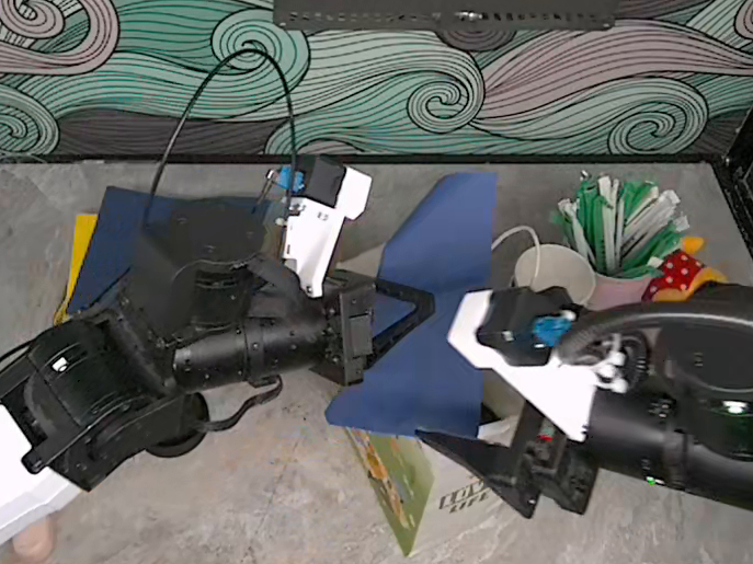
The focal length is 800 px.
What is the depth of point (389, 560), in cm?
85.3
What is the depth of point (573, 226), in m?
0.909
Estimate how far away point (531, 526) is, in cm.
87.6
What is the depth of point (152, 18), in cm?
109.7
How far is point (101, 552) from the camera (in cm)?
85.8
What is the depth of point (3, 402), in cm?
43.6
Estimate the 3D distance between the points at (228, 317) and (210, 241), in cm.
5.3
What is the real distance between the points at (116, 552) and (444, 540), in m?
0.353
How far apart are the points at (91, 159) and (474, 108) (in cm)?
60.7
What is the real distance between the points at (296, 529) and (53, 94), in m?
0.714
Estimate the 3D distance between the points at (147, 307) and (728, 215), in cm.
101.7
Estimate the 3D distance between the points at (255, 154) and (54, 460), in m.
0.883
